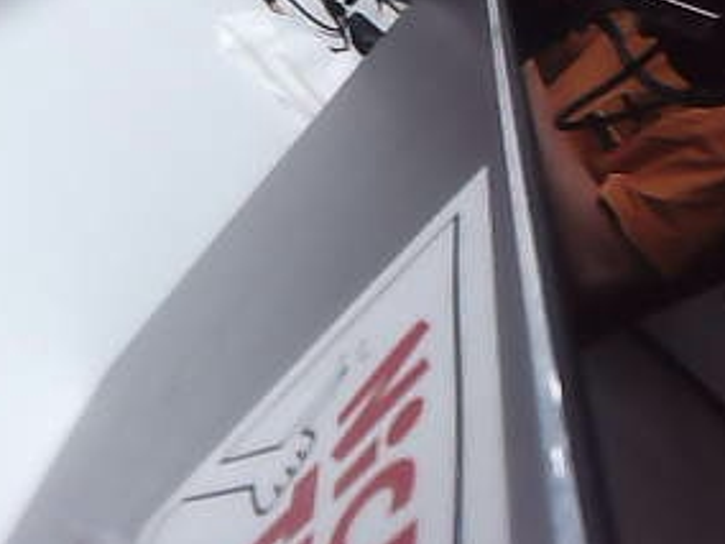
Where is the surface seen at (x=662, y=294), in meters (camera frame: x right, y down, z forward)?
(0.343, 0.024, 1.375)

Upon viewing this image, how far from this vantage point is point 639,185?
1.321 m

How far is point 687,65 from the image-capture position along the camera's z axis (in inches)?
20.06

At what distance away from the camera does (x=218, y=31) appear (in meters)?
0.827

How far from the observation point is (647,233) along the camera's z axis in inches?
52.05

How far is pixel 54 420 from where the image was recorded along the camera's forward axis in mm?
420

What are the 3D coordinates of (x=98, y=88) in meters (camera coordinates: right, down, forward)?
(-0.145, -0.101, 0.623)

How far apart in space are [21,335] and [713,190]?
3.238 feet

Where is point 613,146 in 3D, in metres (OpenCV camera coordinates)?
(0.290, -0.146, 1.358)

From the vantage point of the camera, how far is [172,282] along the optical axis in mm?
545

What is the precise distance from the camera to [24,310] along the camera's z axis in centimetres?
44.9

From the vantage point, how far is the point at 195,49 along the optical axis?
768mm

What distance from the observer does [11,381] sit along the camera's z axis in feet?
1.364
